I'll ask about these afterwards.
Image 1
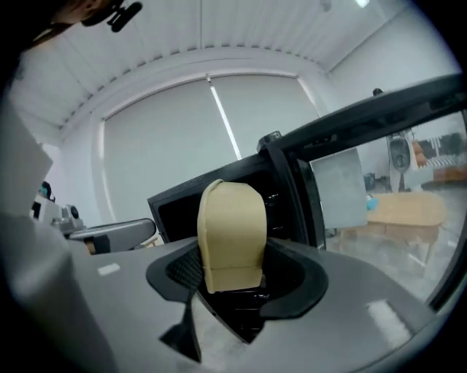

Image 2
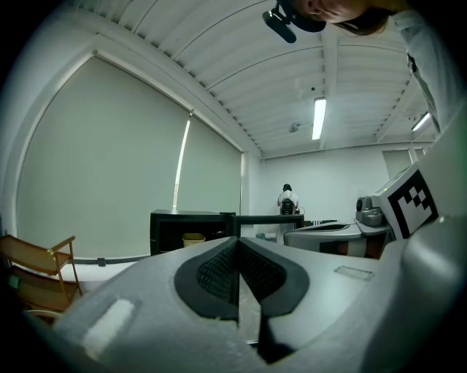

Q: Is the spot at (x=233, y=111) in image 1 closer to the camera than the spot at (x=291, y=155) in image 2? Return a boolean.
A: true
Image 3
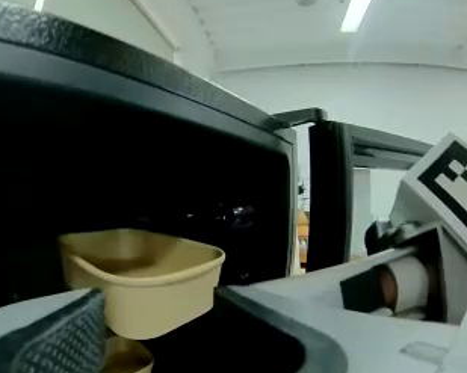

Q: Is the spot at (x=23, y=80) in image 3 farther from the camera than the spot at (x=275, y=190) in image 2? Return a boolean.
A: false
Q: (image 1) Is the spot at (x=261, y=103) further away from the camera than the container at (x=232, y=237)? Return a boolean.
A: true
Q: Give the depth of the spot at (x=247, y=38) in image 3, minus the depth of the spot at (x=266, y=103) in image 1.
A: 1.49 meters
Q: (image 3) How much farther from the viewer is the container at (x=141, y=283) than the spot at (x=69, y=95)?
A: about 0.07 meters
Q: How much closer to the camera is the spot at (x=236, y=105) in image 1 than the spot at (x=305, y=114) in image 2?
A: 0.58 meters
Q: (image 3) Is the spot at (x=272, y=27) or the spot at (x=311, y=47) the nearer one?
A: the spot at (x=272, y=27)
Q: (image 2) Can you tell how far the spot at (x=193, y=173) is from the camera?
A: about 1.60 meters
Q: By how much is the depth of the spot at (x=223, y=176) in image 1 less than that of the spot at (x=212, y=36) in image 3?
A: 2.54 meters
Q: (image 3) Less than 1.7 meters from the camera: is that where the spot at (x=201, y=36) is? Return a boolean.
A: false
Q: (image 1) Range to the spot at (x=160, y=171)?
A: about 1.08 meters
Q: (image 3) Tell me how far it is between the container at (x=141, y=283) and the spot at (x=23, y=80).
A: about 0.14 meters
